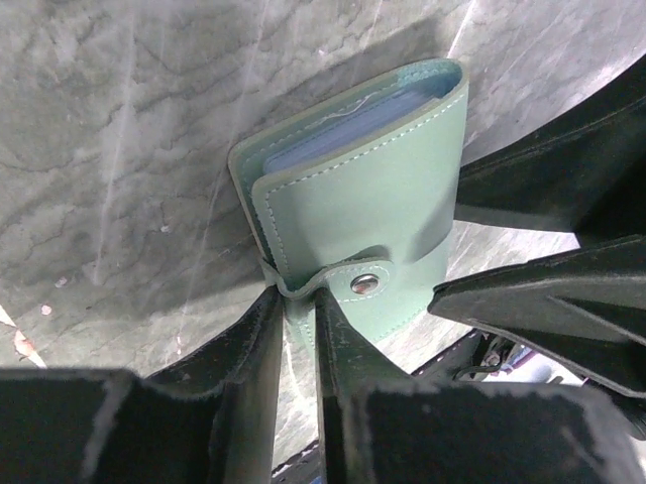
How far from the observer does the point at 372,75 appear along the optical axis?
0.133 meters

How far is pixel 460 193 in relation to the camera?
0.174 metres

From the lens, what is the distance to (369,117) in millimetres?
122

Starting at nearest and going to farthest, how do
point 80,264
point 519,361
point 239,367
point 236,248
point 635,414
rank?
point 239,367 → point 80,264 → point 236,248 → point 635,414 → point 519,361

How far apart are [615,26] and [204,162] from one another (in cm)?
21.0

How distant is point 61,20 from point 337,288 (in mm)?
101

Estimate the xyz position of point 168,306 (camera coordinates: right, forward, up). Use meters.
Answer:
(-0.049, 0.136, -0.020)

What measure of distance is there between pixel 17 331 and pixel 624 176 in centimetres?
20.9

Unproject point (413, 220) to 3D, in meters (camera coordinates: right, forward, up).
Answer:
(0.030, 0.144, 0.007)

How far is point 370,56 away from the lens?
0.422 ft

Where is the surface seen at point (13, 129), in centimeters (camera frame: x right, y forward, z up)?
(-6.1, 8.4, 2.2)

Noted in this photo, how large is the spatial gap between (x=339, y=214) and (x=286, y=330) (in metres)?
0.078

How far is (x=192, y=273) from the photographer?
135mm

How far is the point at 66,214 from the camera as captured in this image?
10.0 centimetres

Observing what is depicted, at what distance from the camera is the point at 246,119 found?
0.377 feet

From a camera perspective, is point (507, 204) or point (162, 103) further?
point (507, 204)

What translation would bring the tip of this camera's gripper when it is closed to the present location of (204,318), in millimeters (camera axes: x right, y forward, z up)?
(-33, 1, -8)

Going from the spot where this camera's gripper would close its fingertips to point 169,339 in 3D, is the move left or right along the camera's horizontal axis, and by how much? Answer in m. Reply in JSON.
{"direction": "left", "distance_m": 0.044}

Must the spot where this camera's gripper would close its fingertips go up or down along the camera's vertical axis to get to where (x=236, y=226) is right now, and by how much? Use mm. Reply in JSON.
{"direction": "up", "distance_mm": 23}

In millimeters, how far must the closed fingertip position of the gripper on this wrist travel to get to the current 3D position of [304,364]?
75

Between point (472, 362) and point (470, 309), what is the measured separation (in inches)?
10.86

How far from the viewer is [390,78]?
0.420 feet

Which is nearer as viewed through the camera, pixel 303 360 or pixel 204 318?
pixel 204 318

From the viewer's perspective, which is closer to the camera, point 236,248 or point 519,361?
point 236,248

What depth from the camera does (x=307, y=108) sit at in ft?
0.410

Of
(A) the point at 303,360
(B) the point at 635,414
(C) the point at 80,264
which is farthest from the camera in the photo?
(B) the point at 635,414

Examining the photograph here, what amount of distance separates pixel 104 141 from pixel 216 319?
0.078m
